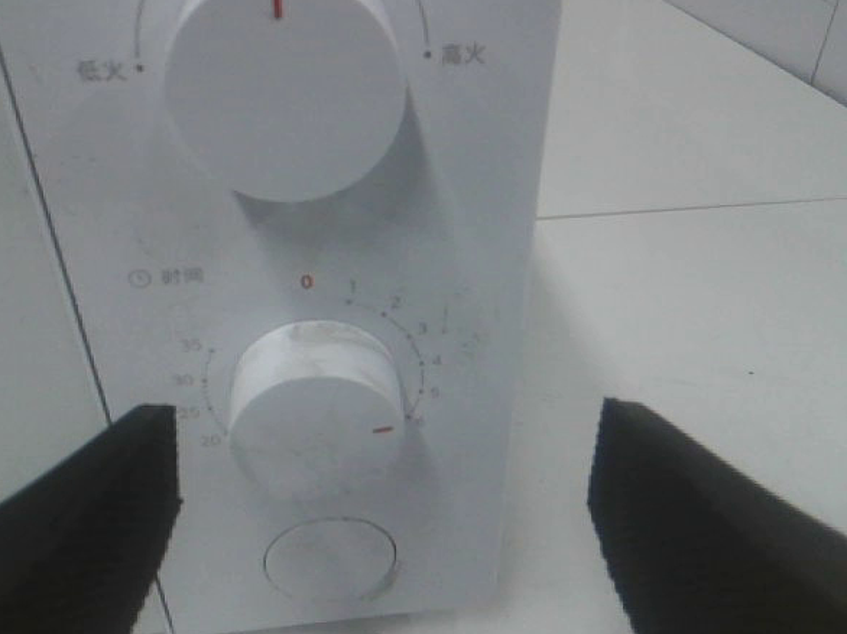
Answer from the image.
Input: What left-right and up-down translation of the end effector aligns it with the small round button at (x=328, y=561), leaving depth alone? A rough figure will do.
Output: 1 cm to the left and 7 cm down.
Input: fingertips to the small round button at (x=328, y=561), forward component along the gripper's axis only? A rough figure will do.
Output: Roughly 5 cm.
